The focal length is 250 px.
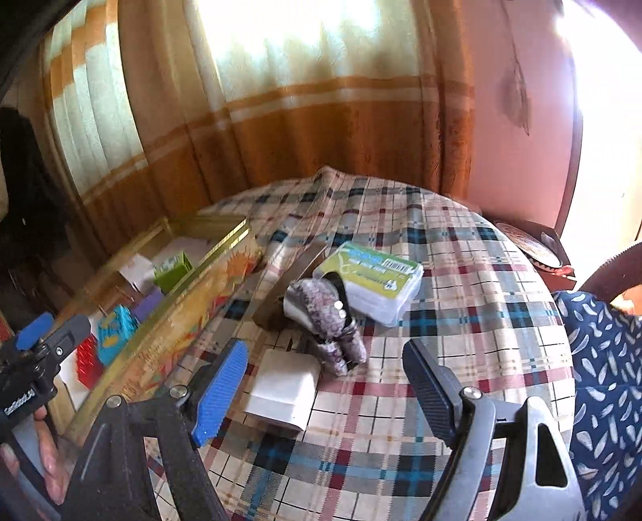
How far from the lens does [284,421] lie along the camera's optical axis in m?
0.12

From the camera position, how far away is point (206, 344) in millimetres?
193

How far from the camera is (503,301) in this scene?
0.16 meters

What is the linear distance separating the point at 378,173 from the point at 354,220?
1.330 ft

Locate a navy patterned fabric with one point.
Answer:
[602,360]

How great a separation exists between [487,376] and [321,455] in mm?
113

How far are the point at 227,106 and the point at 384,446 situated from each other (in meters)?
0.75

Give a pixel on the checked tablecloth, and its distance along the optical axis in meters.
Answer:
(462, 281), 0.186 meters

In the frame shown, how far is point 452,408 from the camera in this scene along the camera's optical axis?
0.06 m

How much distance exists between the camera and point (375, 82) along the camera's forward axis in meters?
0.46

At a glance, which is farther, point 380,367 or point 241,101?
point 241,101

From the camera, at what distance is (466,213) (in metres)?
0.25

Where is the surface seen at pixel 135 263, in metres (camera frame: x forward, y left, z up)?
(0.259, 0.252, 0.016)

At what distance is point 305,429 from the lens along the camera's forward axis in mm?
126

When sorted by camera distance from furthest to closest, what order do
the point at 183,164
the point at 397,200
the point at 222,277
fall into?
1. the point at 183,164
2. the point at 397,200
3. the point at 222,277

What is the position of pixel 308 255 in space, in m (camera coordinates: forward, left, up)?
(0.221, 0.014, 0.018)

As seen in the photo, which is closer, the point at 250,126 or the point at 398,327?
the point at 398,327

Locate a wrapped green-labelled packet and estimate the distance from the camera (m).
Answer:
(372, 281), 0.179 m

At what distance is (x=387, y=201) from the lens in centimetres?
30.3

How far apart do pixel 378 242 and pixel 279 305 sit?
0.13 meters

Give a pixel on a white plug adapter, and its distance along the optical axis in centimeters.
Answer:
(284,392), 13.1 centimeters
